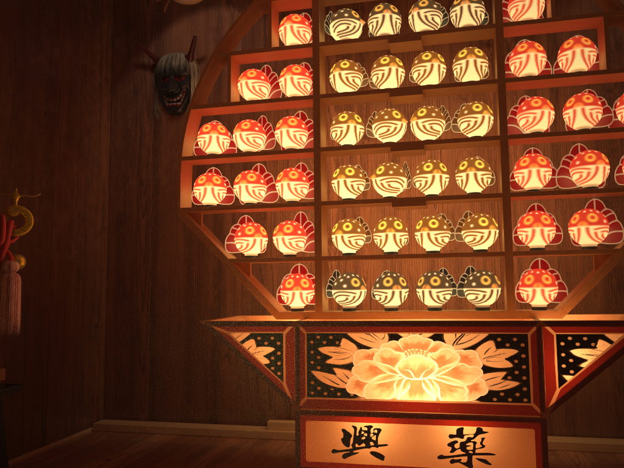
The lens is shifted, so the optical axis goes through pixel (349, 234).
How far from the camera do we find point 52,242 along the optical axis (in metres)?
2.62

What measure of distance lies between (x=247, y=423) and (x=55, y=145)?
170 centimetres

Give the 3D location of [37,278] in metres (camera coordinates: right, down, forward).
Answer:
(-1.46, 0.21, 2.52)

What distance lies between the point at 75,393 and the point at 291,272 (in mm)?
1399

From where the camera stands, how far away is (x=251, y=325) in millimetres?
2040

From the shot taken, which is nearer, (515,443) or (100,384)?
(515,443)

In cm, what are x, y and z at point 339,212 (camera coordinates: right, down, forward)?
(-5, -11, 278)

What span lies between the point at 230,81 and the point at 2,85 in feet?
3.33

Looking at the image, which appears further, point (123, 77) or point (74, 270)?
point (123, 77)

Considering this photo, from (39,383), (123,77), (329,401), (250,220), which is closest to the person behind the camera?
(329,401)

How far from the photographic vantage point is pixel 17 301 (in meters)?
1.67

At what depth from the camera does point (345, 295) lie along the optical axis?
2097mm

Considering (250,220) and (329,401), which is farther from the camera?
(250,220)

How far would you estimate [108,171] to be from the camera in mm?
3061

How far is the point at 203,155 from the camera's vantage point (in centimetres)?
228

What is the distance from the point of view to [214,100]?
2.98 m

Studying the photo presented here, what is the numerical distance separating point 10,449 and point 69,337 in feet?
1.84

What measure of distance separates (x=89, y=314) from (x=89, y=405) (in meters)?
0.48

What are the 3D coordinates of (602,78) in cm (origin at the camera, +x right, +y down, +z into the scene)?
(95, -58, 203)

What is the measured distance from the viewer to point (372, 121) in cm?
222

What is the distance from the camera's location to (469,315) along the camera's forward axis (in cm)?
201

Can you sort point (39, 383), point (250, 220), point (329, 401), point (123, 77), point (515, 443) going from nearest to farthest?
point (515, 443) < point (329, 401) < point (250, 220) < point (39, 383) < point (123, 77)

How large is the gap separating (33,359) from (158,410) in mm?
702
